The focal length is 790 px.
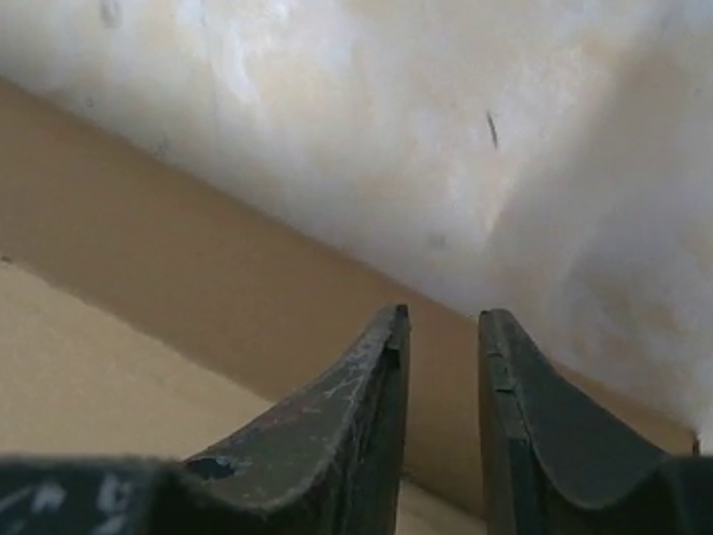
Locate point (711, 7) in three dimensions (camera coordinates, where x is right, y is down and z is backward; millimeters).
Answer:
(72, -53, -150)

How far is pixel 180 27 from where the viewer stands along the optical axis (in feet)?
0.660

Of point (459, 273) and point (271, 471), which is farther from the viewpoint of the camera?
point (459, 273)

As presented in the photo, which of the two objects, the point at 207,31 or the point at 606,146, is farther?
the point at 207,31

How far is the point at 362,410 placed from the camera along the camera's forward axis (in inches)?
3.87

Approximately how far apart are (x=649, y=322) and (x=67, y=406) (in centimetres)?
12.5

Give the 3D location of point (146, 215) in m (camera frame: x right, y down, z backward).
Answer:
(-0.048, -0.012, -0.191)

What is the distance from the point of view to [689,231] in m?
0.165

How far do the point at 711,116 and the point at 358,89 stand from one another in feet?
0.263

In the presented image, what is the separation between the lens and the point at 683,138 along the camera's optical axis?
160 mm

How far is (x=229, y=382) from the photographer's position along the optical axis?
0.499 ft

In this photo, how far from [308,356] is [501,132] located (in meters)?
0.065

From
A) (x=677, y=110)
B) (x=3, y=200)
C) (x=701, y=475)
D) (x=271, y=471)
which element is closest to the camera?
(x=701, y=475)

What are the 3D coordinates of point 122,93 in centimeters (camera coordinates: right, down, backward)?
(-6.1, -4.6, -21.4)

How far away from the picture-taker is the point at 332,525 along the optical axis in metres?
0.071

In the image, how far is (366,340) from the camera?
126 mm

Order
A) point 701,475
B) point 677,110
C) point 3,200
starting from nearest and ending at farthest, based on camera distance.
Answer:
point 701,475 < point 677,110 < point 3,200

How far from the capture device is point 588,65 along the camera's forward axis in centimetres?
16.3

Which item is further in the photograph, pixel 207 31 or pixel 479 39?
pixel 207 31

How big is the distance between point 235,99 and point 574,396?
0.431ft

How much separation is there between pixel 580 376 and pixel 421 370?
4.2 centimetres

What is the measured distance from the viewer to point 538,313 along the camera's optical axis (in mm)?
185

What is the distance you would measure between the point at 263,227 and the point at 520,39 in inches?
3.09
